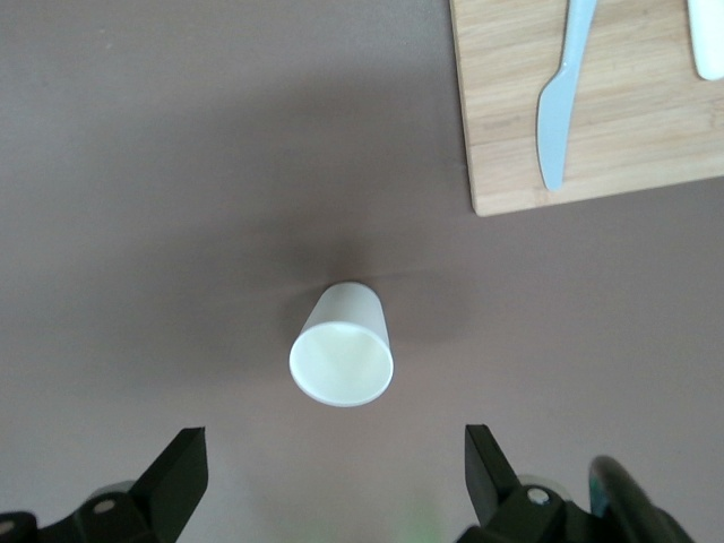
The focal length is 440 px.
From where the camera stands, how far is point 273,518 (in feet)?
1.75

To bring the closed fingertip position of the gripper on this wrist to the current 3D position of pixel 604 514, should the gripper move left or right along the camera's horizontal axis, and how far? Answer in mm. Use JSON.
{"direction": "right", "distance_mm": 65}

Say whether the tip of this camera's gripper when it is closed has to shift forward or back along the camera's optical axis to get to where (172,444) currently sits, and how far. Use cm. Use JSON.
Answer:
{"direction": "back", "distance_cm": 2.8}

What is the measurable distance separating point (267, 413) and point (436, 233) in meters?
0.26

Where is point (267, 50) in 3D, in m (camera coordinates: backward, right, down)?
(-0.304, -0.068, -0.156)

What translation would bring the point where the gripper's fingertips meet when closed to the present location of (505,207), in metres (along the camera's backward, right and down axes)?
(-0.168, 0.117, -0.110)

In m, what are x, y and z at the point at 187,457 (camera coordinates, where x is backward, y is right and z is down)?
(-0.133, -0.054, 0.056)

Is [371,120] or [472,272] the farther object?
[472,272]

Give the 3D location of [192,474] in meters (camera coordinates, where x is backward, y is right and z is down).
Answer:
(-0.137, -0.054, 0.064)

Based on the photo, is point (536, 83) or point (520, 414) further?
point (520, 414)

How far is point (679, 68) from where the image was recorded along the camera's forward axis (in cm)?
28.7

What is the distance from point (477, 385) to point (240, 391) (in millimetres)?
238

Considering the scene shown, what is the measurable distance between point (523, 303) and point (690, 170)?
157mm

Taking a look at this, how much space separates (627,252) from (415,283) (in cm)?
17.5

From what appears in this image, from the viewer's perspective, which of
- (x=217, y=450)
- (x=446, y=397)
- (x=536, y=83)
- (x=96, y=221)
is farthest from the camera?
(x=217, y=450)

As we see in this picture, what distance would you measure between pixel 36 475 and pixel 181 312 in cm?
32.2

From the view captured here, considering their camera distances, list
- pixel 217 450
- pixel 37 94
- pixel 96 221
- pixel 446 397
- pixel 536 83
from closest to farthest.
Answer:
1. pixel 536 83
2. pixel 37 94
3. pixel 96 221
4. pixel 446 397
5. pixel 217 450

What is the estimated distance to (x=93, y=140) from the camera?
338mm

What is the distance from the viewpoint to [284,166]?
34.0cm

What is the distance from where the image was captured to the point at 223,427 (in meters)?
0.47

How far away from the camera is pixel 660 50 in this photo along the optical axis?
0.28m

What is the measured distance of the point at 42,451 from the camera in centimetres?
49.9

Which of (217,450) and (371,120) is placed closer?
(371,120)

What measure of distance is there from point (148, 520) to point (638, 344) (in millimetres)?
417

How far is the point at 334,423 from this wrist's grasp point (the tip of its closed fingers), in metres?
0.31

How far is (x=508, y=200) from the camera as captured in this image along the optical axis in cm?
32.9

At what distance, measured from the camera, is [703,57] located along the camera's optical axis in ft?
0.93
